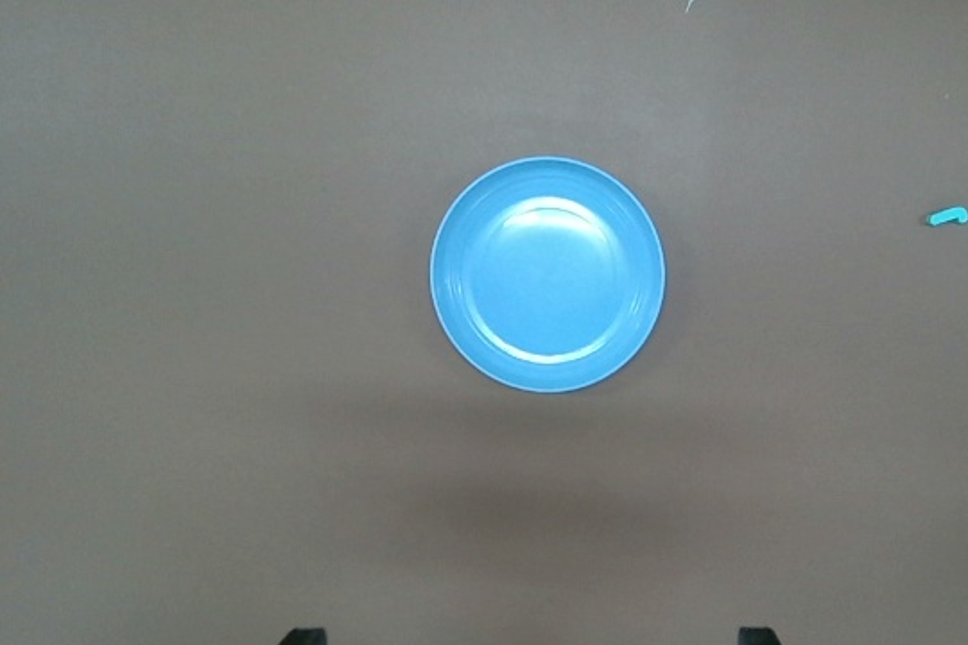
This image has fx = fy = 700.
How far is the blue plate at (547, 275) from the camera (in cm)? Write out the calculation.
Physical span ≈ 19.8 cm
Opposite edges: (547, 156), (547, 393)
Span in pixels = 393 - 156 = 237 px
Distance from the camera = focal length · physical span / span in pixels = 700 · 19.8 / 237 = 58.5 cm
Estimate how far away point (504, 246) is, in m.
0.60
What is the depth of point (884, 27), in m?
0.58
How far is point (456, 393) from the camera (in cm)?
63.0
